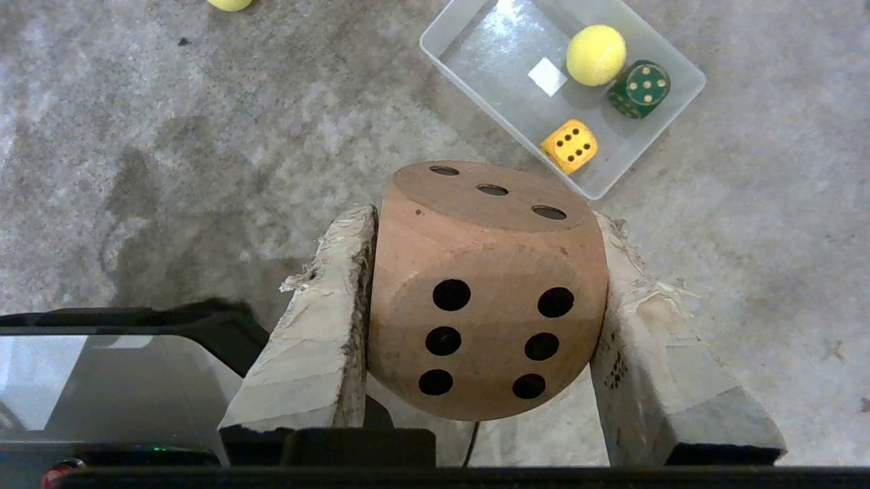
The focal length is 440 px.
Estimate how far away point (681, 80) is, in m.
0.480
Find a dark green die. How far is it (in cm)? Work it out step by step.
Pixel: (639, 90)
Edges: (622, 71), (656, 105)
Span in the image = √((656 - 622)² + (105 - 71)²) = 48 px
Real span ≈ 5.4 cm
Depth = focal length · real span / span in the image = 440 · 5.4 / 48 = 49.5 cm
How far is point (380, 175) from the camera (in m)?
0.572
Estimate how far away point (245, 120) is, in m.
0.573
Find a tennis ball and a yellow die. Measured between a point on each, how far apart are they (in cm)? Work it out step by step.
Tennis ball: at (596, 48), depth ≈ 48.2 cm
Yellow die: at (569, 145), depth ≈ 50.0 cm
Difference in the image plane ≈ 10.7 cm
Depth difference = 50.0 - 48.2 = 1.8 cm
Straight-line distance = √(difference in the image plane² + depth difference²) = √(10.7² + 1.8²) = 10.9 cm
